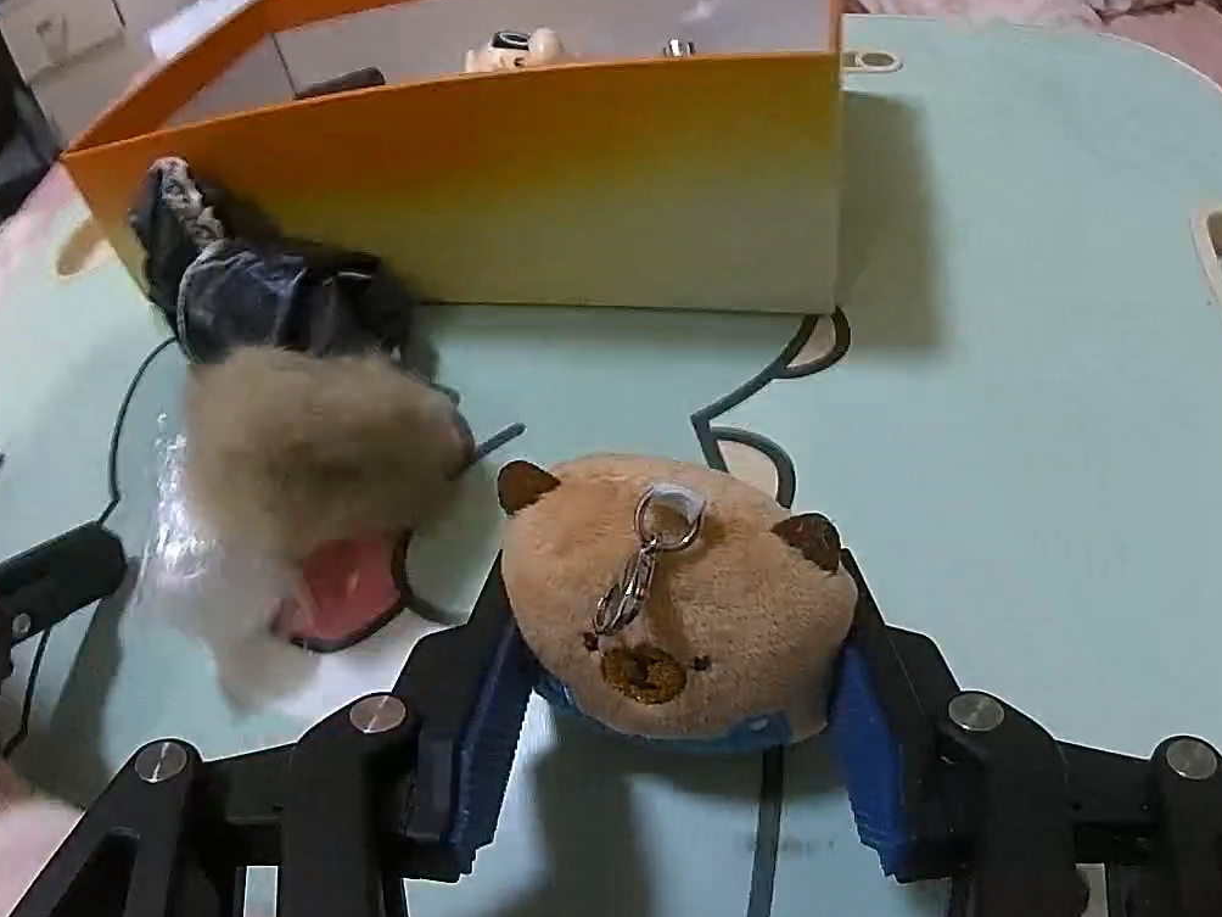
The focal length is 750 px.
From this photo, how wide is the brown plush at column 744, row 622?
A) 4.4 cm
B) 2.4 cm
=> A
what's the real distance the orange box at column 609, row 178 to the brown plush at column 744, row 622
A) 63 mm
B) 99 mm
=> B
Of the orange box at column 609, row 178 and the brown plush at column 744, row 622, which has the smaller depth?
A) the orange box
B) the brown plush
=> B
